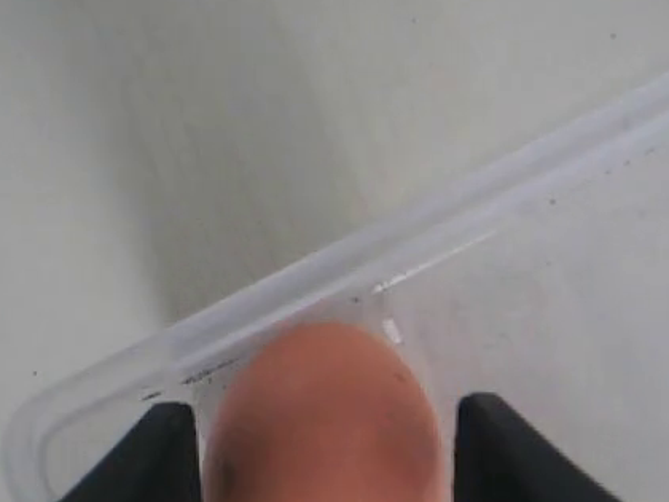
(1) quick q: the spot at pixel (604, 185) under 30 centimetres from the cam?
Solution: yes
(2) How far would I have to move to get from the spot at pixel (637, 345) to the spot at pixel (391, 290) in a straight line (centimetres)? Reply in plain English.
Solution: Measured point to point, the spot at pixel (637, 345) and the spot at pixel (391, 290) are 5.1 centimetres apart.
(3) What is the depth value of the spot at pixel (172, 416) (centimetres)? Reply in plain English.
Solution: Relative to the camera, the spot at pixel (172, 416) sits at a depth of 10.9 centimetres.
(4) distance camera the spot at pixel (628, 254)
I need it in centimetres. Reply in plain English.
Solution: From where the picture was taken, the spot at pixel (628, 254) is about 16.3 centimetres away.
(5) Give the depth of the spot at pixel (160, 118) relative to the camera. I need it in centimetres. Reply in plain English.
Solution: Looking through the camera, the spot at pixel (160, 118) is about 17.4 centimetres away.
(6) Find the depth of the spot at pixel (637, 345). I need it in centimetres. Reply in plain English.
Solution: In this image, the depth of the spot at pixel (637, 345) is roughly 16.2 centimetres.
